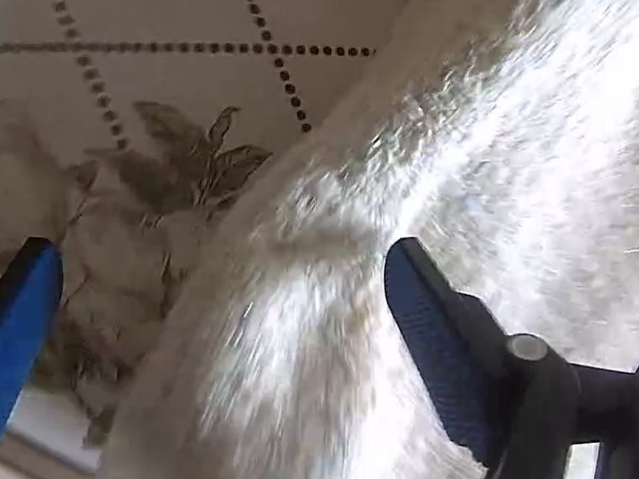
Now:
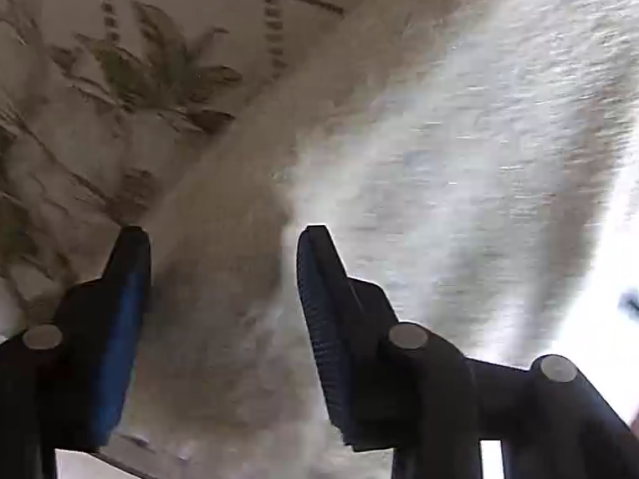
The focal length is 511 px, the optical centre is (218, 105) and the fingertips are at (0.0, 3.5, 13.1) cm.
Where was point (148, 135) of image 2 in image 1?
[183, 233]
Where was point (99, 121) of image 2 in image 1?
[131, 230]
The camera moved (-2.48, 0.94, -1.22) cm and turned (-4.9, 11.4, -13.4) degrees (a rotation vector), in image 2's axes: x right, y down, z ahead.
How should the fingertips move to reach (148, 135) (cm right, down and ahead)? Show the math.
In image 1: (183, 233)
Lens distortion: small
Corrected for the turn = (183, 233) rotated by (4.9, -11.4, 13.4) degrees = (56, 168)
Shift in x = 56 - 148 = -92 px
Pixels from centre = 56 - 218 = -162 px
Depth = (focal length * move right - pixels from centre * move ahead) / shift = (511 * (-2.48) - (-162) * (-1.22)) / (-92) = (-1267.28 - 197.64) / (-92) = -1464.92 / (-92) = 15.9 cm
Right of the camera = (x - centre x) * depth / focal length = (148 - 218) * 15.9 / 511 = -2.2 cm
Down from the camera = (y - centre y) * depth / focal length = (135 - 105) * 15.9 / 511 = 0.9 cm
From the fingertips = (right, down, depth) - fingertips = (-2.2, 0.9, 15.9) - (0.0, 3.5, 13.1) = (-2.2, -2.6, 2.8) cm
Between the fingers? no
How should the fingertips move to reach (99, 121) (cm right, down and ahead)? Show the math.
In image 1: (131, 230)
Lens distortion: small
Corrected for the turn = (131, 230) rotated by (4.9, -11.4, 13.4) degrees = (1, 154)
Shift in x = 1 - 99 = -98 px
Pixels from centre = 1 - 218 = -217 px
Depth = (focal length * move right - pixels from centre * move ahead) / shift = (511 * (-2.48) - (-217) * (-1.22)) / (-98) = (-1267.28 - 264.74) / (-98) = -1532.02 / (-98) = 15.6 cm
Right of the camera = (x - centre x) * depth / focal length = (99 - 218) * 15.6 / 511 = -3.6 cm
Down from the camera = (y - centre y) * depth / focal length = (121 - 105) * 15.6 / 511 = 0.5 cm
From the fingertips = (right, down, depth) - fingertips = (-3.6, 0.5, 15.6) - (0.0, 3.5, 13.1) = (-3.6, -3.0, 2.5) cm
Between the fingers? no
